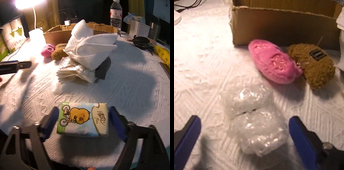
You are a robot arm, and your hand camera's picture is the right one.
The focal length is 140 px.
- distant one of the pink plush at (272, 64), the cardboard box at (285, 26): the cardboard box
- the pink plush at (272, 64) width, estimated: 4 cm
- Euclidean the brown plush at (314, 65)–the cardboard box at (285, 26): 7 cm
